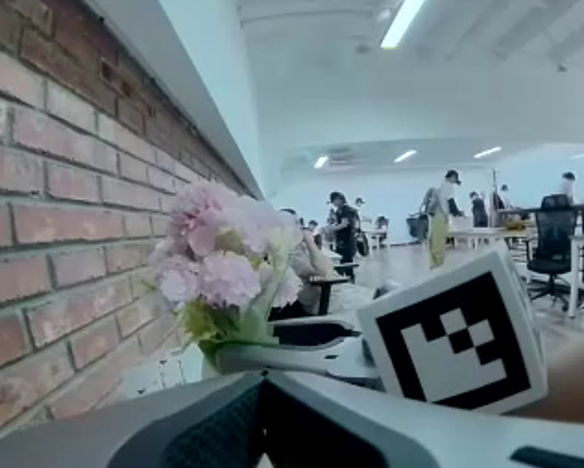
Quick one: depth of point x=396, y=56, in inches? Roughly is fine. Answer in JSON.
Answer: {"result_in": 126}
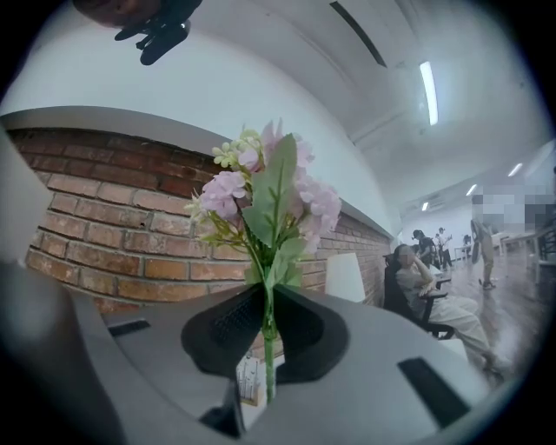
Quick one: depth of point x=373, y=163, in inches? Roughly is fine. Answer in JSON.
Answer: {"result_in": 91}
